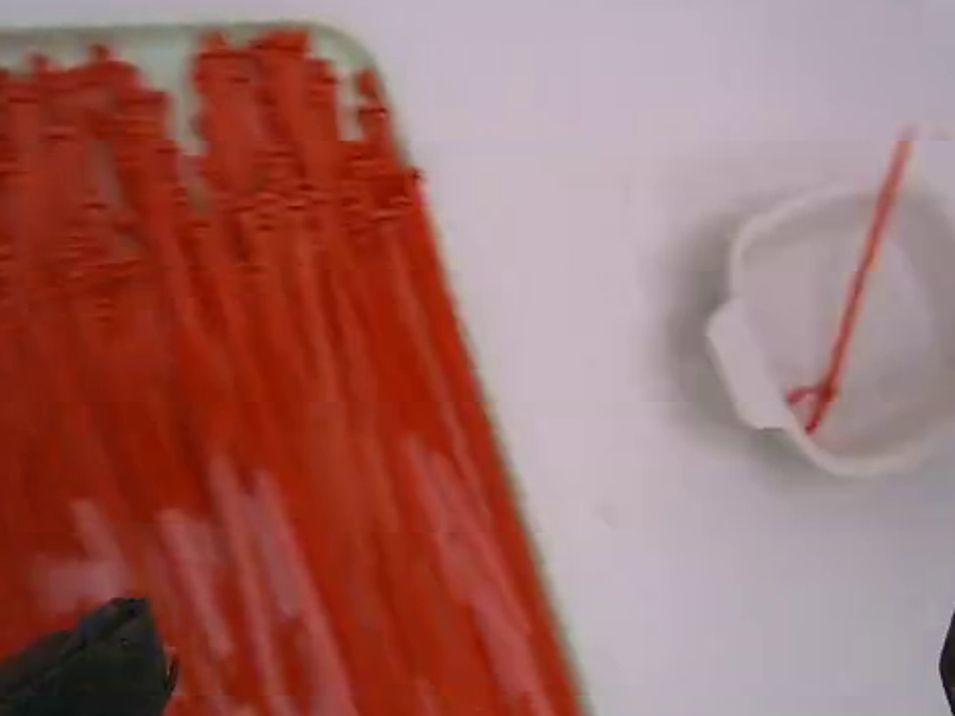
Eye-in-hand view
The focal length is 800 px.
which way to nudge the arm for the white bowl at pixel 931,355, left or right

Right

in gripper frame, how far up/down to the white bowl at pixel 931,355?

0.142 m down

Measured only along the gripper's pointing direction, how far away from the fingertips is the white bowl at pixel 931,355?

0.352 m

